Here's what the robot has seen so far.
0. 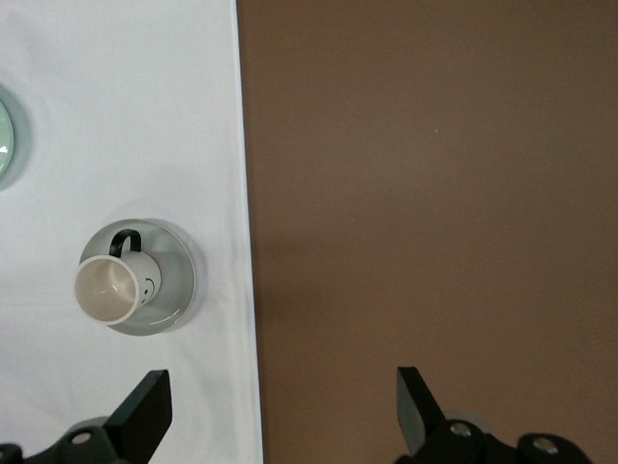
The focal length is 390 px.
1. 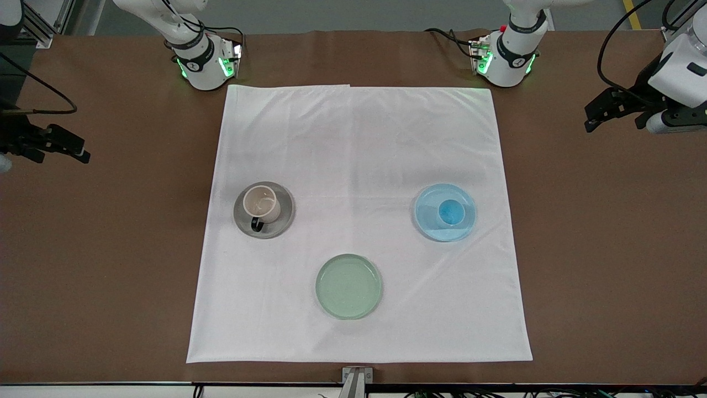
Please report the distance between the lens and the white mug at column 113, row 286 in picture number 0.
approx. 61.1 centimetres
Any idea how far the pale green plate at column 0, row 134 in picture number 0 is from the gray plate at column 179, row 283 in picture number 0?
approx. 35.6 centimetres
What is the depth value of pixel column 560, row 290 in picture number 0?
approx. 57.4 centimetres
